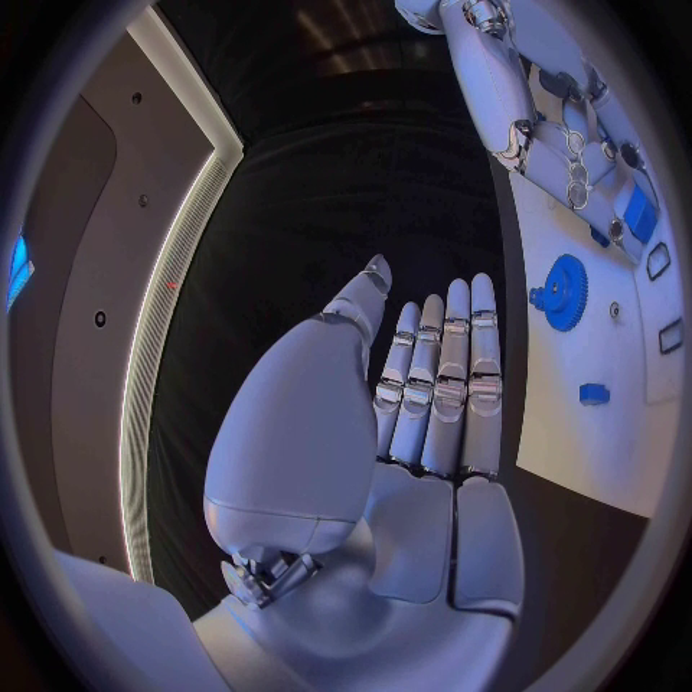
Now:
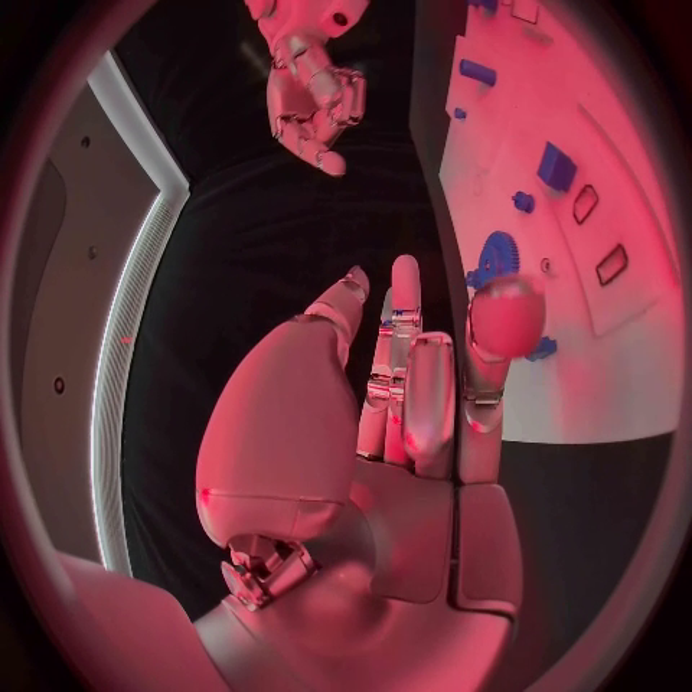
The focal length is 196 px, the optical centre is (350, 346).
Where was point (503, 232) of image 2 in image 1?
[576, 258]
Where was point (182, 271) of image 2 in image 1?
[233, 228]
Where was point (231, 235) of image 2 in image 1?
[285, 200]
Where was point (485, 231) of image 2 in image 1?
[556, 250]
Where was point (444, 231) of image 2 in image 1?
[510, 236]
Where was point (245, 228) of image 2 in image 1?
[300, 194]
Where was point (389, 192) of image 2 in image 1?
[452, 181]
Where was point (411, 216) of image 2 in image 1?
[472, 211]
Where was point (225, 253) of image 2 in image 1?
[278, 216]
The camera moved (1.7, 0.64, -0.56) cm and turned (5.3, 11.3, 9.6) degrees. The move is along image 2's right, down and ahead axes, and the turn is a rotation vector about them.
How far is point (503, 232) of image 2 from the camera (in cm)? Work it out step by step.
Same point in image 1: (576, 258)
Lens distortion: too large to triangulate
Depth ≈ 15.3 cm
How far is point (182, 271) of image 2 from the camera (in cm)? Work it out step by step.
Same point in image 1: (233, 228)
Lens distortion: too large to triangulate
Depth ≈ 77.0 cm
